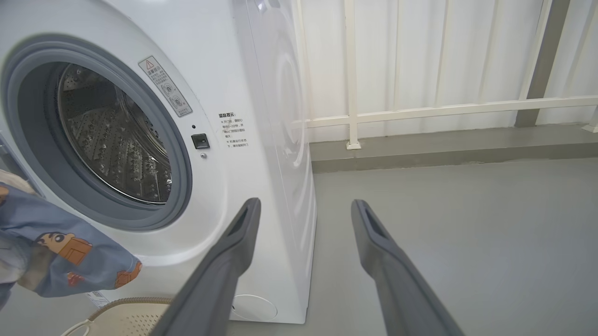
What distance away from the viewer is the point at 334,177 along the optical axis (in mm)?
1069

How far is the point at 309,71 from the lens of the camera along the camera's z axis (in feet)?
3.338

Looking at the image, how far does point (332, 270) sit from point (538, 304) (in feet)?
1.487

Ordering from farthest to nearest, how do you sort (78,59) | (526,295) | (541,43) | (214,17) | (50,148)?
(541,43), (526,295), (50,148), (78,59), (214,17)

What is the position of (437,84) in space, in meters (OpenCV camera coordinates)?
(0.600, -0.362, 0.991)

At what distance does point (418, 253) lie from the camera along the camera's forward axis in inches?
25.03

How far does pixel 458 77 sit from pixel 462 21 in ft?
0.719

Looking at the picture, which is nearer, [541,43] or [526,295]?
[526,295]

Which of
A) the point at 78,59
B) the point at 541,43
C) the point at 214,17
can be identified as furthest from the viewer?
the point at 541,43

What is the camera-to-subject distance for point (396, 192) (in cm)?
90.0

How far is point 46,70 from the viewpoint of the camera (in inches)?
13.21

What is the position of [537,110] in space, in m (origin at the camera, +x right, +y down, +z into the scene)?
(1.149, -0.278, 1.062)

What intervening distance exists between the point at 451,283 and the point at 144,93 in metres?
0.726

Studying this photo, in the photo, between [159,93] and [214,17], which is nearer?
[214,17]

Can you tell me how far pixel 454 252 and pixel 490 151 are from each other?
1.952ft

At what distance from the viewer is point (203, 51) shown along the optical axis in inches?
9.88

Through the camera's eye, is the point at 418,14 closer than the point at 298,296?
No

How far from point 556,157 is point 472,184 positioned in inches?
17.52

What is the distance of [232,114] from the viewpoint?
0.282 m

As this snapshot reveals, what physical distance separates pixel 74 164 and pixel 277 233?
0.444 metres

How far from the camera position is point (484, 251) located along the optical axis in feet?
1.977

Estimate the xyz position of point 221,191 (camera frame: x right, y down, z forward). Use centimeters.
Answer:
(-12.1, 3.7, 35.6)

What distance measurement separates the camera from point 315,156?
1.110 m
